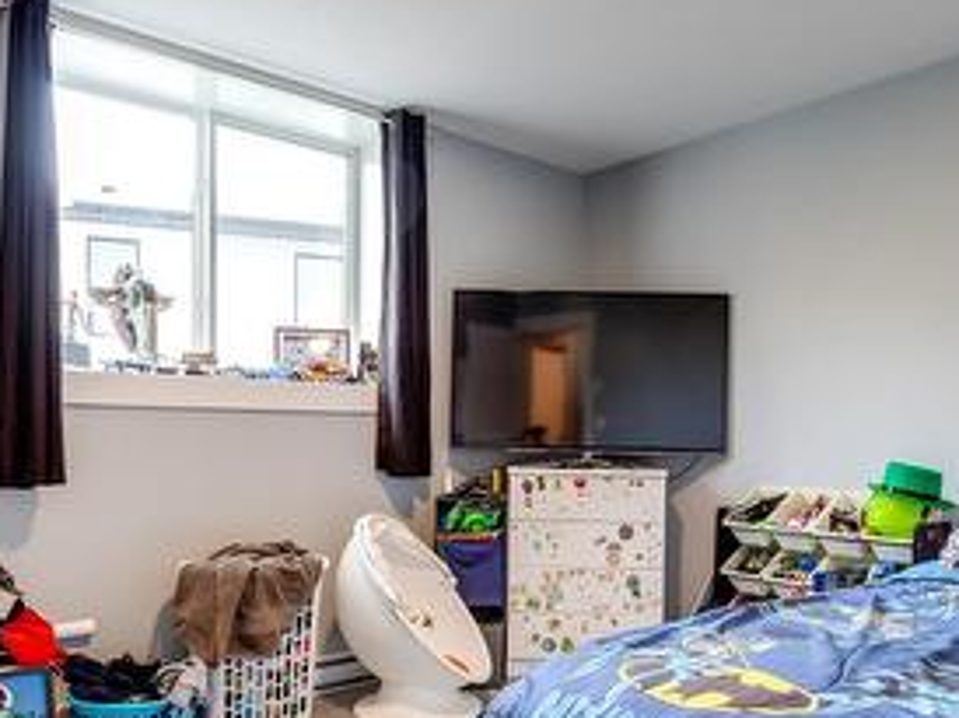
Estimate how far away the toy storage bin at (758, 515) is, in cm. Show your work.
Endpoints: (723, 534), (785, 489)
True size ≈ 30.6 cm
Apparent size = √((785 − 723)² + (534 − 489)²) = 77 px
Focal length ≈ 880 px
Distance from the camera = focal length × true size ÷ apparent size = 880 × 30.6 ÷ 77 = 349.7 cm
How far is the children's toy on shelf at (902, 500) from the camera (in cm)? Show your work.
Endpoints: (864, 502), (943, 502)
True size ≈ 27.0 cm
Apparent size = 943 − 864 = 79 px
Distance from the camera = focal length × true size ÷ apparent size = 880 × 27.0 ÷ 79 = 300.8 cm
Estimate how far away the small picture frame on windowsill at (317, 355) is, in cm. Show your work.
Endpoints: (272, 351), (351, 354)
True size ≈ 32.0 cm
Apparent size = √((351 − 272)² + (354 − 351)²) = 79 px
Distance from the camera = focal length × true size ÷ apparent size = 880 × 32.0 ÷ 79 = 356.5 cm
